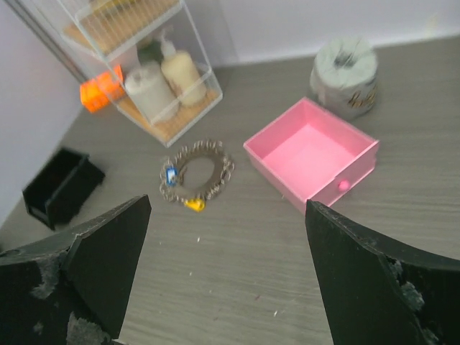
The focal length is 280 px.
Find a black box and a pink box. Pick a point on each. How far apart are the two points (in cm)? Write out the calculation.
Black box: at (54, 197), depth ≈ 60.2 cm
Pink box: at (310, 154), depth ≈ 53.6 cm
Offset across the image ≈ 53.9 cm
Depth offset = 60.2 − 53.6 = 6.6 cm
Straight-line distance = √(offset across the image² + depth offset²) = √(53.9² + 6.6²) = 54.3 cm
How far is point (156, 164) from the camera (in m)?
0.666
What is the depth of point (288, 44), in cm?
72.7
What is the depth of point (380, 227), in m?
0.427
